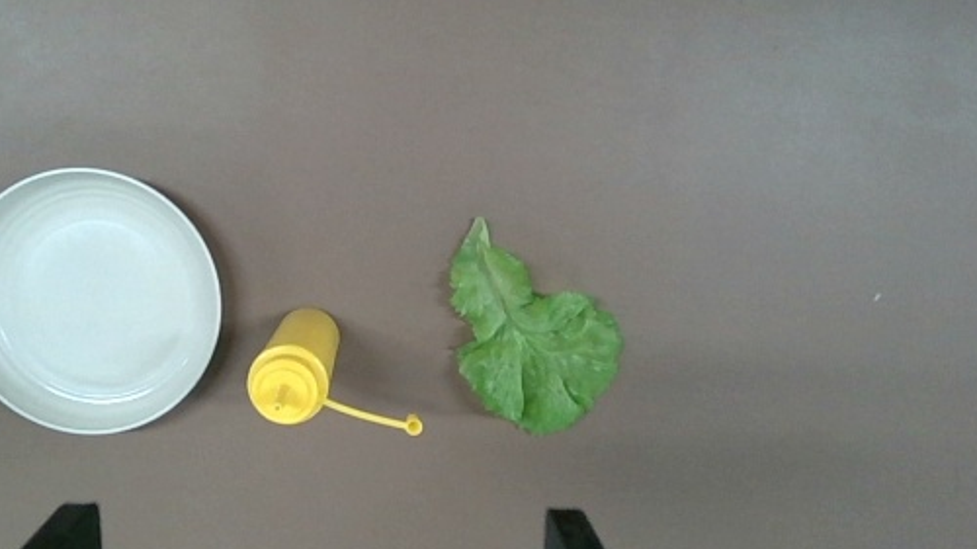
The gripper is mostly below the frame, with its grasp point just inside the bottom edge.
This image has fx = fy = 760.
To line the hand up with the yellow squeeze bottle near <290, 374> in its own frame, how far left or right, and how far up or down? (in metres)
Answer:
left: 0.037 metres and down: 0.039 metres
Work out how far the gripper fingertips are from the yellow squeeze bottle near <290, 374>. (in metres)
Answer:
0.265 metres
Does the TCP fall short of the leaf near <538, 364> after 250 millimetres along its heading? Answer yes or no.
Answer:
yes
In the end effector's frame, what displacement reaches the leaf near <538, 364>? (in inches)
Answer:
right: 5.2 inches, down: 2.8 inches and forward: 15.5 inches
